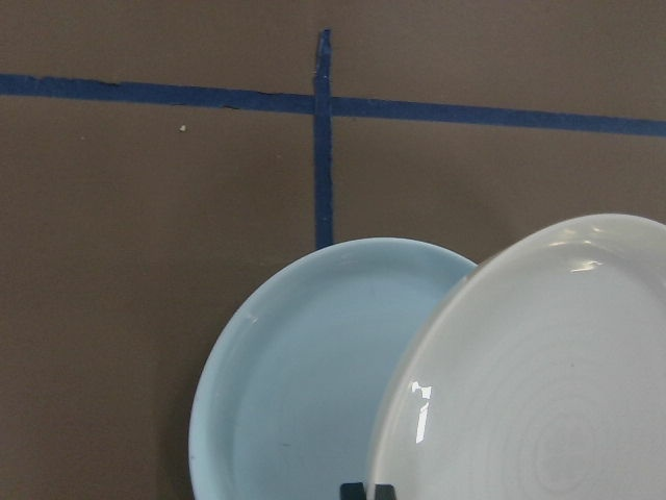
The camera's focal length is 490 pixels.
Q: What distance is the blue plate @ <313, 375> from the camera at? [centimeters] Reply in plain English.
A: Seen from the camera, the blue plate @ <313, 375> lies at a depth of 23.8 centimeters.
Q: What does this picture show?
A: A white plate partly covers a light blue plate on a brown surface marked with crossing strips of blue tape.
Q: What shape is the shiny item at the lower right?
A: It is round.
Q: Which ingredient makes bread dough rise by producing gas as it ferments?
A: Yeast makes bread dough rise.
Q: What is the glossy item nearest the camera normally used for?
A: Serving food
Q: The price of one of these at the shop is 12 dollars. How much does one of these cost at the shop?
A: 12 dollars
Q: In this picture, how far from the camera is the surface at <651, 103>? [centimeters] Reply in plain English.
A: Measured from the camera, the surface at <651, 103> is 29.0 centimeters away.
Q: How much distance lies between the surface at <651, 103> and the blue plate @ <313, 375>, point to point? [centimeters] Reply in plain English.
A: In the real scene, the surface at <651, 103> and the blue plate @ <313, 375> are separated by 25.4 centimeters, point to point.
